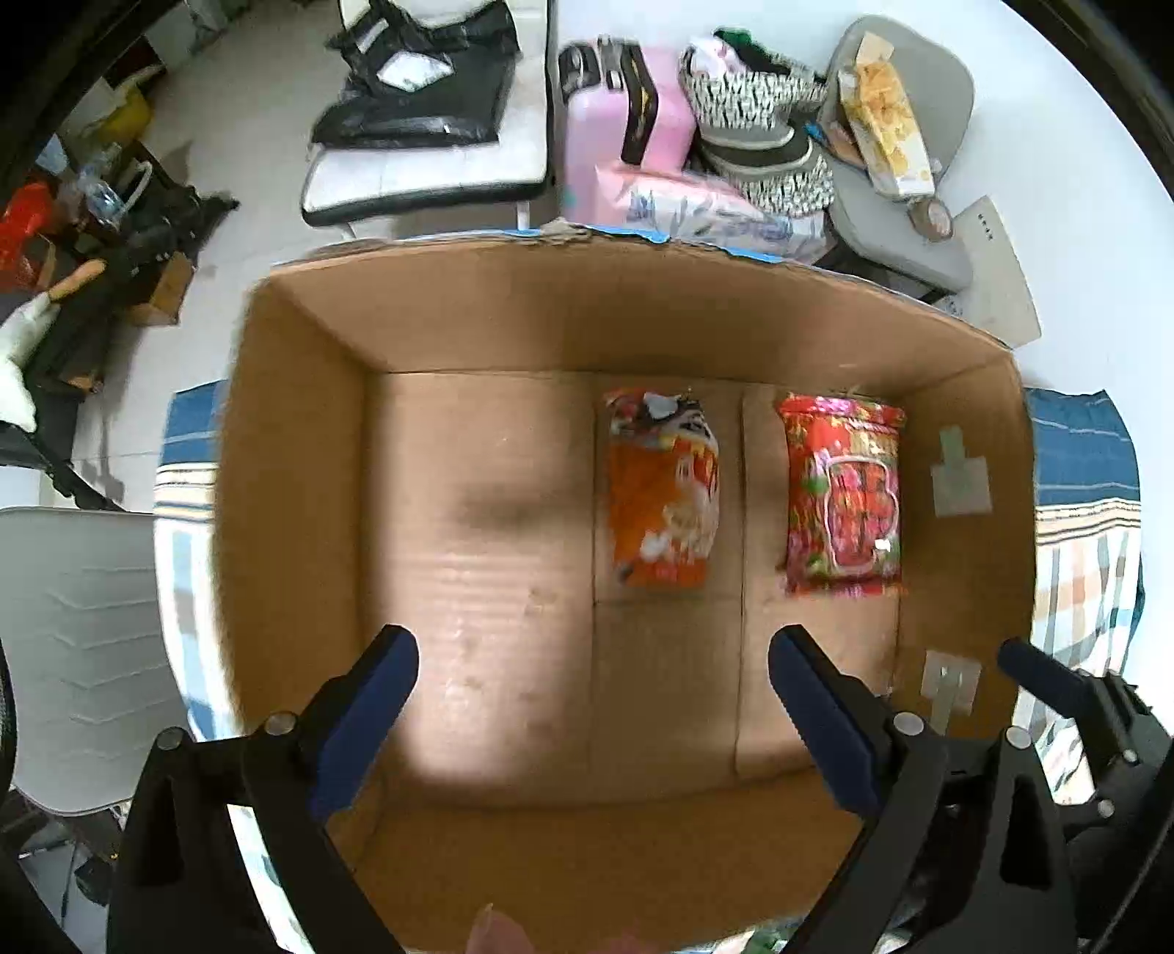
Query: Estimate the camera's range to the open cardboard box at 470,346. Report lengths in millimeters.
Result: The open cardboard box at 470,346 sits about 182 mm away.
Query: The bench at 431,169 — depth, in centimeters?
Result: It's about 52.6 cm away.
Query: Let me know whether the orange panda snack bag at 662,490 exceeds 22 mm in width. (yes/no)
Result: yes
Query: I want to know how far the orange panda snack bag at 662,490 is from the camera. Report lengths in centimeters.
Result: Estimated at 17.6 cm.
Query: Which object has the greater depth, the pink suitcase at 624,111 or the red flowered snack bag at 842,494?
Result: It would be the pink suitcase.
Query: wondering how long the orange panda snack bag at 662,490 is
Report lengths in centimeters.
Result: Roughly 8.0 cm.
